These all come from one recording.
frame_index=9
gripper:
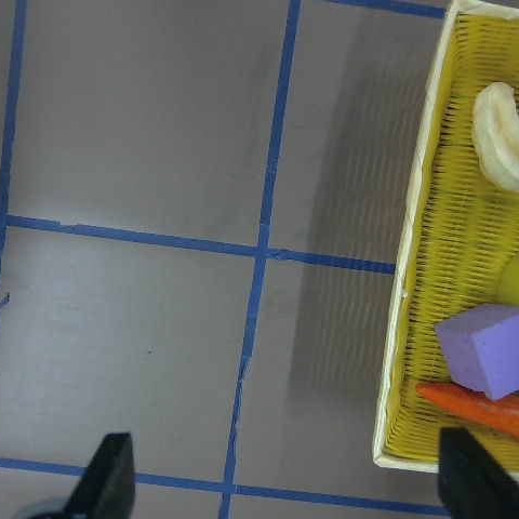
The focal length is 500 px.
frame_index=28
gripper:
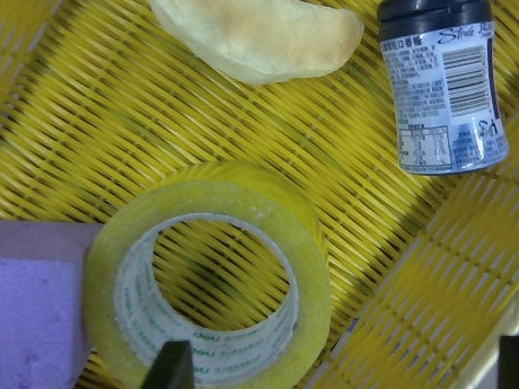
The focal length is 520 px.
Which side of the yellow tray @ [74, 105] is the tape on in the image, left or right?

right

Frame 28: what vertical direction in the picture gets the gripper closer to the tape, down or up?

down

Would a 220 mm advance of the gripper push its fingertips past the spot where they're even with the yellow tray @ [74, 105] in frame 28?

yes

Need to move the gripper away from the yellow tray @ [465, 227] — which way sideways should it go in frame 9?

left

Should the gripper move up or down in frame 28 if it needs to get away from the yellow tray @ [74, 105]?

down

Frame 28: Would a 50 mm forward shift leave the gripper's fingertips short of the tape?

yes

